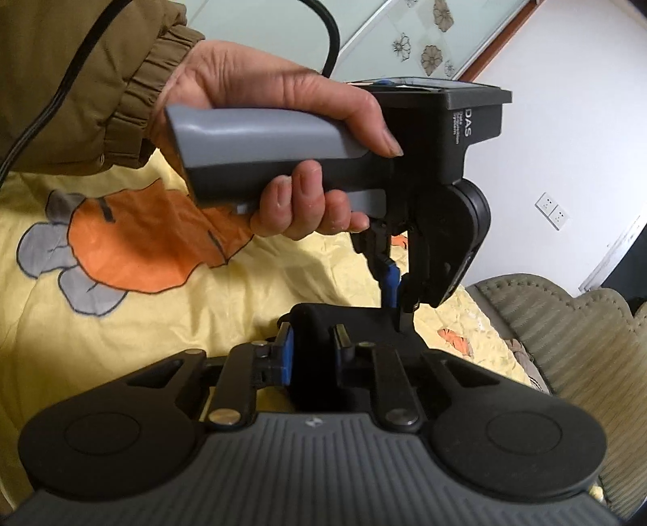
quick check: point [132, 216] or point [526, 105] closer to cam?

point [132, 216]

Looking at this photo, what's the depth of point [483, 225], in meters?

0.146 m

whats closer to the camera point [138, 246] or point [60, 251]

point [60, 251]

Answer this for the image: point [495, 187] closer to the camera than point [225, 159]? True or false?

false

how far is it point [526, 105] to point [483, 225]
Give it in meters.

1.658 m

